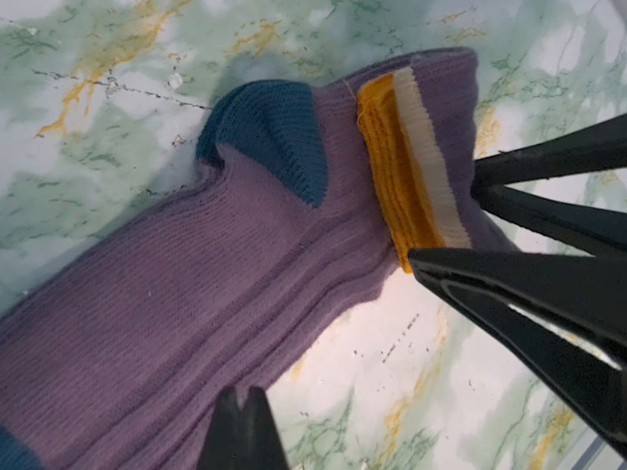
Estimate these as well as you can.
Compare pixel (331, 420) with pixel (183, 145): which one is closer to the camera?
pixel (183, 145)
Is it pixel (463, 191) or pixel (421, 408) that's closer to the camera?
pixel (463, 191)
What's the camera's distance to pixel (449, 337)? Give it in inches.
9.5
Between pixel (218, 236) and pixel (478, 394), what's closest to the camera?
pixel (218, 236)
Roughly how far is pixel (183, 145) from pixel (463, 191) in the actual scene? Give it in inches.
3.9
